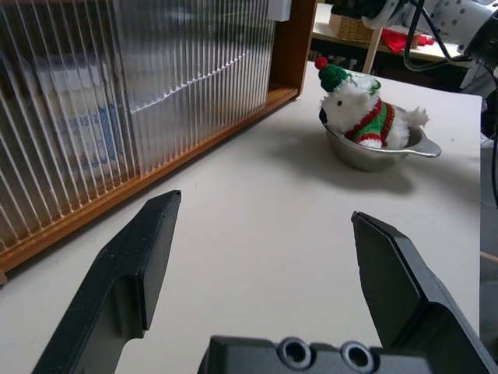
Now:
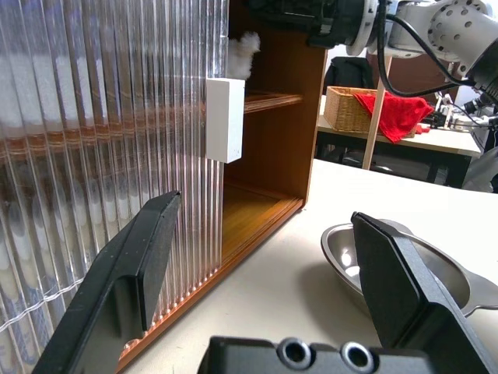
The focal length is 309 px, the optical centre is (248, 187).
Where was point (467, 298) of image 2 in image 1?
[412, 147]
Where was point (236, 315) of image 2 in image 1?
[239, 160]
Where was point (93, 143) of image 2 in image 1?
out of view
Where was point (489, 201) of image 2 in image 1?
[466, 100]
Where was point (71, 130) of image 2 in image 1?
out of view
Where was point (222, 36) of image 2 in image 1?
out of view
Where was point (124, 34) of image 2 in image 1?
out of view
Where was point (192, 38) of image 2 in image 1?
out of view
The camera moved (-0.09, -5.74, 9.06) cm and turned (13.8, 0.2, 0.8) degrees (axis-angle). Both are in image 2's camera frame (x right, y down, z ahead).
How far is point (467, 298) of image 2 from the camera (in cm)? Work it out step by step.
In image 1: (412, 147)
Lens distortion: small
Corrected for the turn = (412, 147) rotated by (-13.8, -0.2, -0.8) degrees = (410, 220)
Disparity in y = 220 - 298 = -78 px
Pixels from centre = 220 - 187 = 33 px
Depth = (focal length * move down - pixels from centre * move ahead) / disparity = (309 * (-5.74) - 33 * 9.06) / (-78) = (-1773.66 - 298.98) / (-78) = -2072.64 / (-78) = 26.6 cm
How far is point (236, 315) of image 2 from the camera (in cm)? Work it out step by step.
In image 1: (239, 160)
Lens distortion: small
Corrected for the turn = (239, 160) rotated by (-13.8, -0.2, -0.8) degrees = (238, 235)
Disparity in y = 235 - 315 = -80 px
Pixels from centre = 235 - 187 = 48 px
Depth = (focal length * move down - pixels from centre * move ahead) / disparity = (309 * (-5.74) - 48 * 9.06) / (-80) = (-1773.66 - 434.88) / (-80) = -2208.54 / (-80) = 27.6 cm
